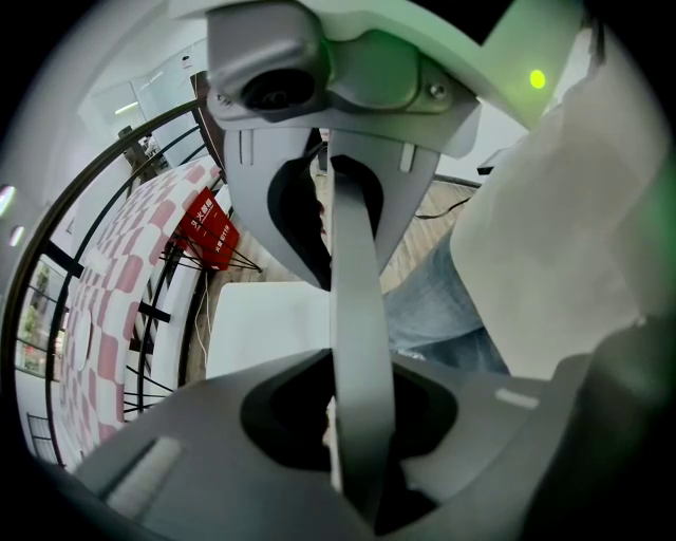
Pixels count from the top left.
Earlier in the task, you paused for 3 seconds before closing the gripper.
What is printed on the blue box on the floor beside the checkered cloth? That box is red, with white characters.
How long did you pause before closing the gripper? 3 seconds.
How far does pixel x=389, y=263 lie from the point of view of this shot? 40.3 in
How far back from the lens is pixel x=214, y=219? 32.6 in
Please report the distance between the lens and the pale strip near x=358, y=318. 2.6 in
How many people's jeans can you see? One person's.
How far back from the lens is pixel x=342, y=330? 2.4 in
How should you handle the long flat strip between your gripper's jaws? Grip it gently and keep it steady.
